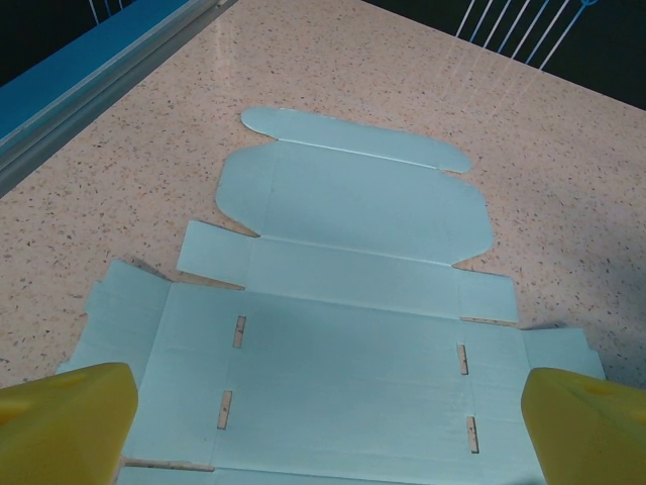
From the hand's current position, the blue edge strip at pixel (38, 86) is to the left.
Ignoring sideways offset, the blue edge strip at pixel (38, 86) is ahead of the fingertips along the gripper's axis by 11.5 in.
